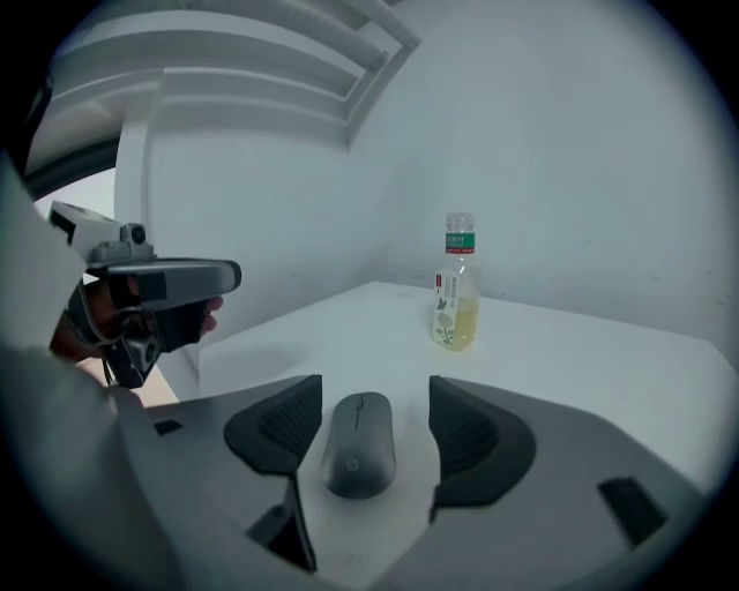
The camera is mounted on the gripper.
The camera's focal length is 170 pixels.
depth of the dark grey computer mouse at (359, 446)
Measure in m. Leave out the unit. 0.109
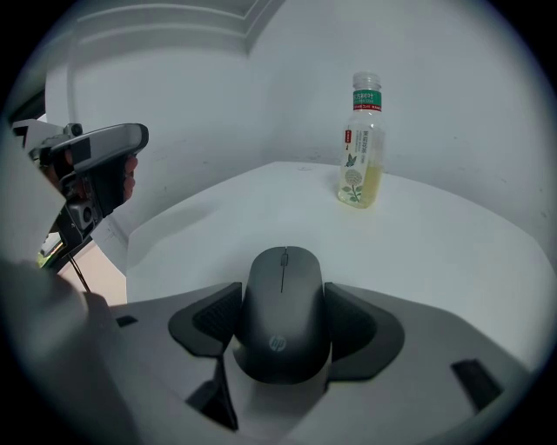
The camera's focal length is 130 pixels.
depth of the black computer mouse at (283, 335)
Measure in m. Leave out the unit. 0.060
